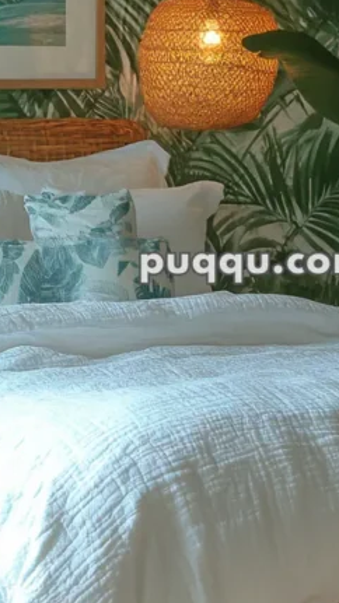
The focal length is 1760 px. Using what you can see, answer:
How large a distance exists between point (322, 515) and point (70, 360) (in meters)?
0.80

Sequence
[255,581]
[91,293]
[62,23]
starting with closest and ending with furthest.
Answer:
1. [255,581]
2. [91,293]
3. [62,23]

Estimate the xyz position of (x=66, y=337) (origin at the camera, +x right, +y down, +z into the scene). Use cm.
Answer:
(-23, 8, 385)

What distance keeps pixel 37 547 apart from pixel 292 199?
2883 mm

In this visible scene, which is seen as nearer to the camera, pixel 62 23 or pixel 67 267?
pixel 67 267

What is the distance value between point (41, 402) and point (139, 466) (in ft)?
1.12

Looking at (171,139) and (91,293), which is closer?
(91,293)

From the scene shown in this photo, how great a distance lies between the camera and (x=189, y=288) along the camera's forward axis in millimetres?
4723

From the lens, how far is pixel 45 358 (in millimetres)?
3725

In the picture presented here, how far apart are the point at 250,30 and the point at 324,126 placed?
75 cm

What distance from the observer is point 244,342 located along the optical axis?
4.07m

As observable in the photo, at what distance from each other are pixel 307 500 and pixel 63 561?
18.4 inches

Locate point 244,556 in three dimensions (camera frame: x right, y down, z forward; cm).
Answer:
(13, 44, 306)

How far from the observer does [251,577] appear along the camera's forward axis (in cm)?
306

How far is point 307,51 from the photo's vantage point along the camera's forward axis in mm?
4957

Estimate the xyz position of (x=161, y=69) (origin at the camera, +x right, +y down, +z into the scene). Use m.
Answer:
(-0.02, -0.67, 5.08)

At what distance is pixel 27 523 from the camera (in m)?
3.03

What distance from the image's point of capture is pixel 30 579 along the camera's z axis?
2969mm

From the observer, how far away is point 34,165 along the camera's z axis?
487 cm

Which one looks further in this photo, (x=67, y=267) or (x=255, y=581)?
(x=67, y=267)

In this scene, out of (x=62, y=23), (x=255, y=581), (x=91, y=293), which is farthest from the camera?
(x=62, y=23)

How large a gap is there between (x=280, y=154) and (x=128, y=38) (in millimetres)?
672

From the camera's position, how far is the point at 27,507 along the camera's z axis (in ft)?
10.0
